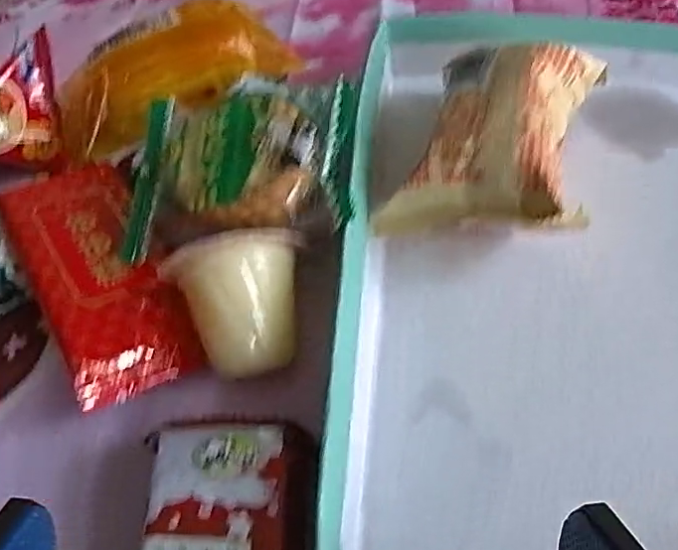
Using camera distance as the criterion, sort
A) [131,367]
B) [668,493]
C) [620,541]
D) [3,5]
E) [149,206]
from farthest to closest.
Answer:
[3,5] → [149,206] → [131,367] → [668,493] → [620,541]

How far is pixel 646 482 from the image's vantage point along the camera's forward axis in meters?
0.151

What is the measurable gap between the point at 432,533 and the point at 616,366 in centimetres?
7.6

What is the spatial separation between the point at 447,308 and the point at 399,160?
6.9 centimetres

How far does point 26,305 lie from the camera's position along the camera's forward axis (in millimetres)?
225

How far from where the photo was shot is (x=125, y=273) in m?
0.203

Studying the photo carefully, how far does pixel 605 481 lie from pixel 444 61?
185mm

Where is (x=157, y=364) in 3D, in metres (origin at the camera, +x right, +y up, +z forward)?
(-0.058, -0.028, 0.187)

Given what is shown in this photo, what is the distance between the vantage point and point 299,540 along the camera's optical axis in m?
0.144

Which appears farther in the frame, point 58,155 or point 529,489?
point 58,155

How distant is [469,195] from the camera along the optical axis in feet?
0.603

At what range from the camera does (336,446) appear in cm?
14.7

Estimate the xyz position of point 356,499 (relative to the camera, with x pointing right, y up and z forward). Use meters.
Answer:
(0.005, -0.061, 0.159)

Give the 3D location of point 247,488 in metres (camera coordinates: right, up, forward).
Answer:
(-0.023, -0.054, 0.147)

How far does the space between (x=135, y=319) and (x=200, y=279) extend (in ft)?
0.105

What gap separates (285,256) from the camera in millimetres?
185

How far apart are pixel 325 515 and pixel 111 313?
0.331 ft

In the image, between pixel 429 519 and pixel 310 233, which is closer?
pixel 429 519

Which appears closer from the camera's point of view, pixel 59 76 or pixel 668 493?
pixel 668 493

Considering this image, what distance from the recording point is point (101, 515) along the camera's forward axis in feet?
0.559

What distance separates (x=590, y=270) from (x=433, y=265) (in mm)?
54

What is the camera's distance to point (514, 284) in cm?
19.5

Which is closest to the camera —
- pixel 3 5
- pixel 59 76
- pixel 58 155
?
pixel 58 155
